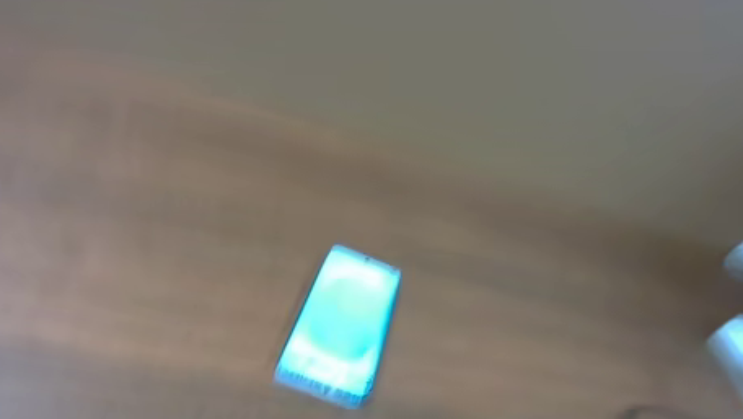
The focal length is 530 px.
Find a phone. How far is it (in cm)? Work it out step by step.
Position in the image: (336, 339)
Opposite edges: (302, 311), (383, 342)
Size in pixels = sqrt((383 - 302)^2 + (342 - 311)^2) = 87 px
Real size: about 6.5 cm
Distance = focal length * real size / size in pixels = 530 * 6.5 / 87 = 39.6 cm
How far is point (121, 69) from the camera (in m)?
0.545
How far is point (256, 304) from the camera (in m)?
0.388
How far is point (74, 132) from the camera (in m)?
0.448
